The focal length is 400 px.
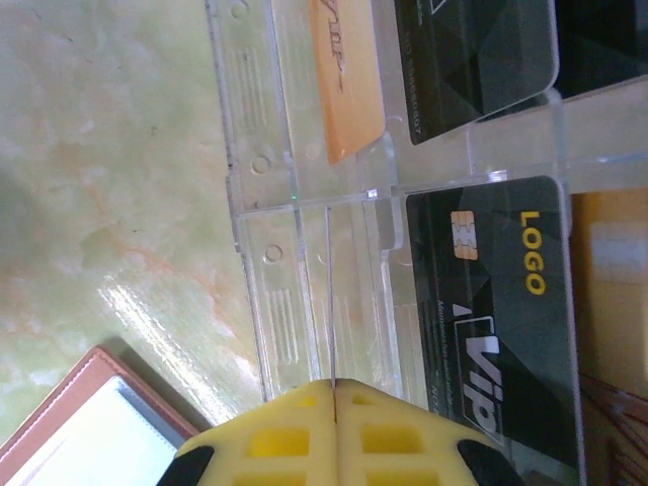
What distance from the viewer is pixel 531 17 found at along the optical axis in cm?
7.1

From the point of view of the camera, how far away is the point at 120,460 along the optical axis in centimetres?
17.7

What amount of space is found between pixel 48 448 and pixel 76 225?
10.4 centimetres

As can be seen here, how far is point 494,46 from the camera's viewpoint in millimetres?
77

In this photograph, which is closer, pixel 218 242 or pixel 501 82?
pixel 501 82

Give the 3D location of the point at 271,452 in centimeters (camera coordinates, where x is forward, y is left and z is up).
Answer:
(7.3, 1.0, -3.9)

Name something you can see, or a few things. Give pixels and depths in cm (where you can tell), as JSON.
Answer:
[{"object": "clear compartment tray", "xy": [265, 263]}, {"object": "black LOGO VIP card", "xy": [506, 324]}, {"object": "card holder", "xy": [59, 432], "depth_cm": 17.8}, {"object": "orange card", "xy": [349, 82]}, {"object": "credit card", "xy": [329, 305]}]

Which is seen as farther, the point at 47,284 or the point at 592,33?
the point at 47,284

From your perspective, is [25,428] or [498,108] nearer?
[498,108]

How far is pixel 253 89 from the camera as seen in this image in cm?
16.0

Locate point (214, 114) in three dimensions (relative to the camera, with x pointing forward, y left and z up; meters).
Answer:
(0.162, 0.046, 0.053)

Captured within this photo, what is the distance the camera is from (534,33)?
0.071m

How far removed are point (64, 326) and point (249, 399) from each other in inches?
3.50

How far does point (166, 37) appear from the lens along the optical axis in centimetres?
16.0

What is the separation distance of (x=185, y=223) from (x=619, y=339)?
150mm

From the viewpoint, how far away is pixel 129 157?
165mm

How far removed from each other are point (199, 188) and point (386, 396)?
0.120 meters

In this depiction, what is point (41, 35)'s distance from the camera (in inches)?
6.39
